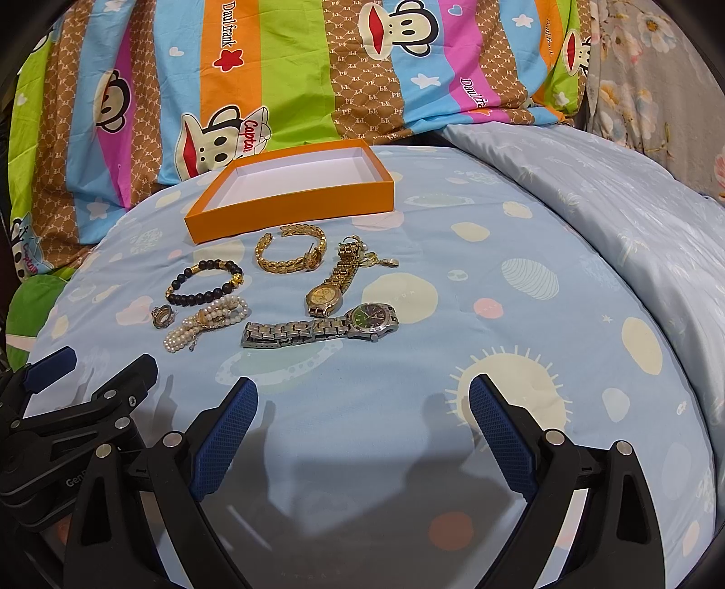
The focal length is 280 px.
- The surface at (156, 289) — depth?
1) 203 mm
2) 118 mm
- 1) 203 mm
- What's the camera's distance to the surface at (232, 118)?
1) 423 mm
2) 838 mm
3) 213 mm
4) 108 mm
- 1) 423 mm
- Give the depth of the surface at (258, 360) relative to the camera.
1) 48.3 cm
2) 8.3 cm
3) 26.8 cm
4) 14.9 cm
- 4) 14.9 cm
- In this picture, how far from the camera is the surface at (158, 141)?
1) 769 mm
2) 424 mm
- 2) 424 mm
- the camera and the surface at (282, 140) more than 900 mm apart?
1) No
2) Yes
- 1) No
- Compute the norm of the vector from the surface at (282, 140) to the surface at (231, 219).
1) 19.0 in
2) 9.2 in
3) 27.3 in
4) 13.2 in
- 4) 13.2 in
